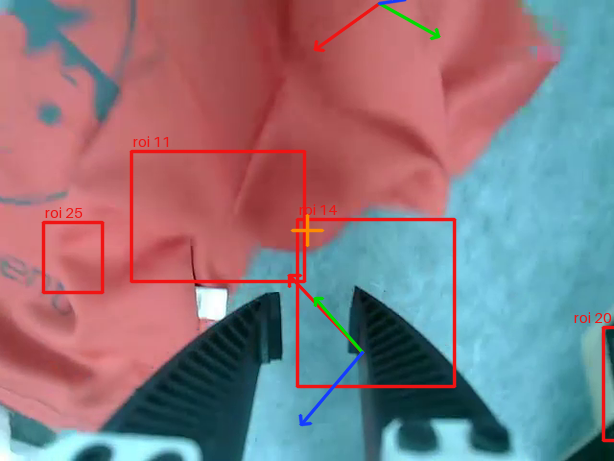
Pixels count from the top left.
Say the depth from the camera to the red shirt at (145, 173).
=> roughly 195mm
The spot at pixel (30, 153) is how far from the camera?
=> roughly 195mm
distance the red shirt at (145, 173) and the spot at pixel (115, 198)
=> roughly 17mm
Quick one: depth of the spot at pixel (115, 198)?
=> roughly 195mm
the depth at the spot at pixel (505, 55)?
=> roughly 173mm
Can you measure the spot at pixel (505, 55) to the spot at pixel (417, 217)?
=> roughly 76mm
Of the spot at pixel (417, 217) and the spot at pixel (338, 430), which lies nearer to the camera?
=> the spot at pixel (417, 217)
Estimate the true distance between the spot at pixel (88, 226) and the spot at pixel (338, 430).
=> roughly 168mm
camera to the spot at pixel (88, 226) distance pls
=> roughly 202mm
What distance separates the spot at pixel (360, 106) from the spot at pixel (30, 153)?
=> roughly 148mm
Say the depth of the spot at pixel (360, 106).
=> roughly 180mm
